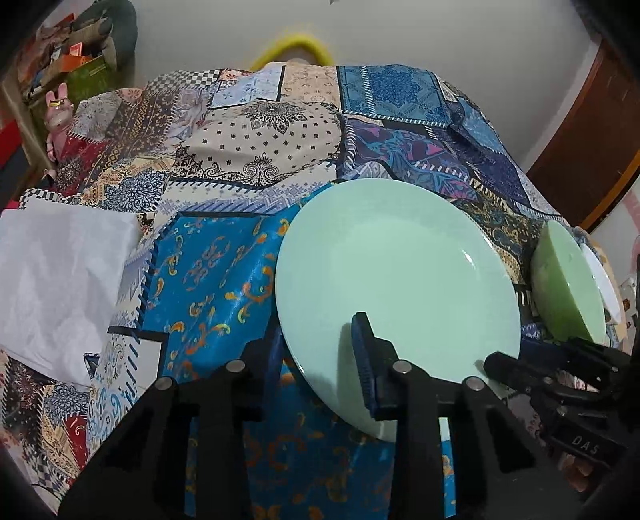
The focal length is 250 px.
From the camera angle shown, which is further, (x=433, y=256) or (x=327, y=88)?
(x=327, y=88)

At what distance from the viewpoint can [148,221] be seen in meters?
0.285

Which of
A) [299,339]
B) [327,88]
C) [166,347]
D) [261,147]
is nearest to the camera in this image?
[299,339]

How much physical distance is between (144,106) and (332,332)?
2.412 feet

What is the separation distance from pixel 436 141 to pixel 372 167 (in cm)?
24.7

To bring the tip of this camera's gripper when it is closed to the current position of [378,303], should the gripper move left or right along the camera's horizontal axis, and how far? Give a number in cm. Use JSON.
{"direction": "right", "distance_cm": 3.3}

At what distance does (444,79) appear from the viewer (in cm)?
105.9

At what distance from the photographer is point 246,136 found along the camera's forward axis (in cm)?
28.9

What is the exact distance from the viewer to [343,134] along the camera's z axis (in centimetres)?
31.5

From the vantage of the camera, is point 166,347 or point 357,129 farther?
point 357,129

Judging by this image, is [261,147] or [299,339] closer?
[299,339]

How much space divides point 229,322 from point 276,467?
0.248ft

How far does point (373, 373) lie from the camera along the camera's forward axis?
7.7 cm

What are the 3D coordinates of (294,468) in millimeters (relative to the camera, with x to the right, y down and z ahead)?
(-12, 98, 83)

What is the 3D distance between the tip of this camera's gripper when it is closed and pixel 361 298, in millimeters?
27

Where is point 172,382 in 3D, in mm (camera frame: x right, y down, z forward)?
(-50, 42, 64)

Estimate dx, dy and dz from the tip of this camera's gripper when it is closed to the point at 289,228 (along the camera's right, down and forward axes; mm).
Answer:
(-17, -52, 3)

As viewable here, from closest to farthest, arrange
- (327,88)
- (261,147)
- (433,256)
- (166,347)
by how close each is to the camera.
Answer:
(166,347), (433,256), (261,147), (327,88)

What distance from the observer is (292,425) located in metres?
0.096

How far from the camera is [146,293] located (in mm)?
155

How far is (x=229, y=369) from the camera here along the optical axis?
0.247ft

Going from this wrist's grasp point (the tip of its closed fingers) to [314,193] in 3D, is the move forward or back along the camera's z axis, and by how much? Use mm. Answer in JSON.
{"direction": "forward", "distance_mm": 22}

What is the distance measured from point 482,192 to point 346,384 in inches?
11.55

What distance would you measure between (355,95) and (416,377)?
0.569m

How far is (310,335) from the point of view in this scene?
0.112 metres

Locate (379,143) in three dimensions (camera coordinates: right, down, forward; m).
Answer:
(0.073, -0.145, 0.279)

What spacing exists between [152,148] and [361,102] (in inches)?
18.80
